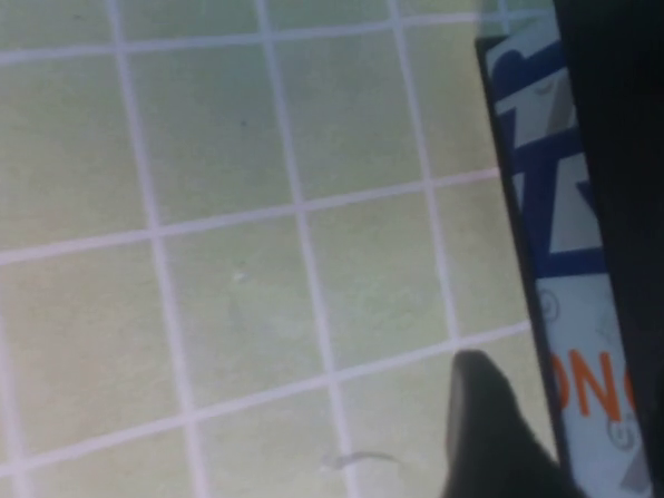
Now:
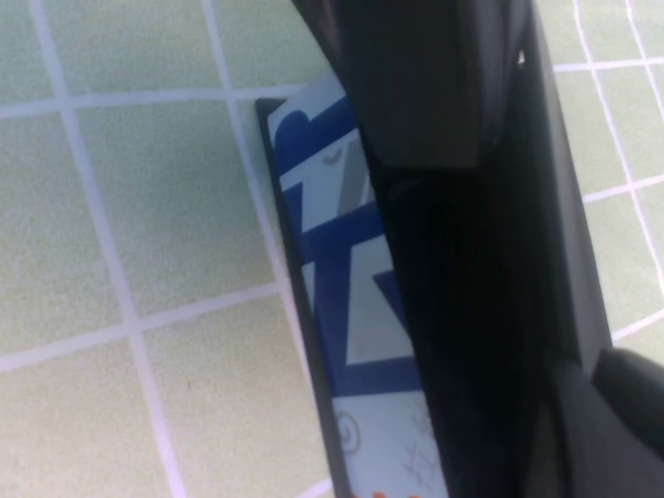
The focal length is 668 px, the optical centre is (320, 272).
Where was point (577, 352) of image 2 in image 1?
out of view
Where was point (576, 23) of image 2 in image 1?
out of view
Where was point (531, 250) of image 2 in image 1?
out of view
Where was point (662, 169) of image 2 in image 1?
out of view
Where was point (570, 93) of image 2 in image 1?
out of view
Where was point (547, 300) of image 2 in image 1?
out of view
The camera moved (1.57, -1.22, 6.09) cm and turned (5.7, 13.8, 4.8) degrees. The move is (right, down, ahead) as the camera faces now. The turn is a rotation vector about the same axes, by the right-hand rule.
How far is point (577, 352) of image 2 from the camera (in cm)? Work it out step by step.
Match in image 1: out of view, so can't triangulate
Depth ≈ 10.4 cm
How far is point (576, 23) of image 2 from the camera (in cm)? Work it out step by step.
Match in image 1: out of view, so can't triangulate
Depth ≈ 24.6 cm
